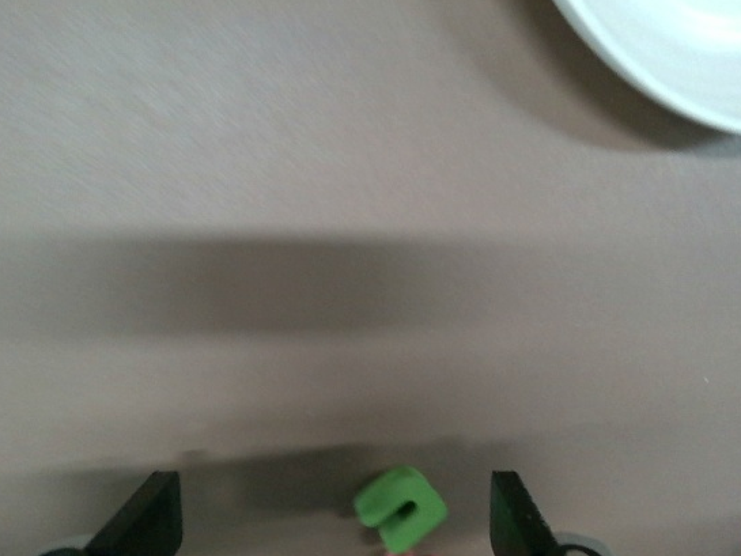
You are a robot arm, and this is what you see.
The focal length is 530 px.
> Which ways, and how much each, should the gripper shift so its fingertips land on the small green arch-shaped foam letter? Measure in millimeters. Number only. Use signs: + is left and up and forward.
(-21, -14, 11)
